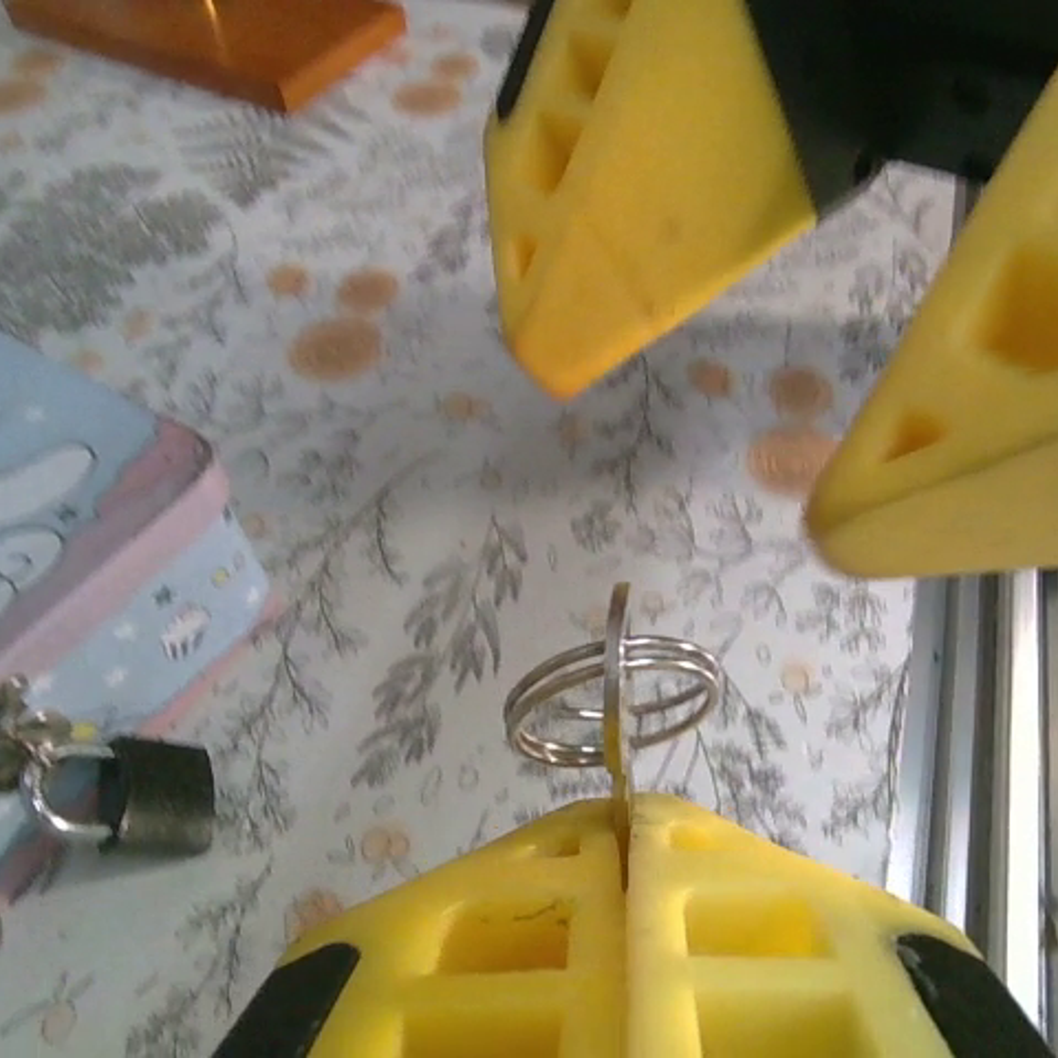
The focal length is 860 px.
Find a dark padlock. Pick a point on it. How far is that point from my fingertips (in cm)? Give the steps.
Where the fingertips would meet: at (628, 844), depth ≈ 9.4 cm
Dark padlock: at (155, 787), depth ≈ 23.4 cm
Ahead = object depth − fingertip depth = 23.4 − 9.4 = 14.0 cm
Right of the fingertips ≈ -12.7 cm
Down from the fingertips ≈ 3.6 cm
Total distance = √(ahead² + right² + down²) = √(14.0² + (-12.7)² + 3.6²) = 19.2 cm
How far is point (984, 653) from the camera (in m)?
0.30
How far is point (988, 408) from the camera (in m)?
0.08
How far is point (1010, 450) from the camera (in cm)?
7.4
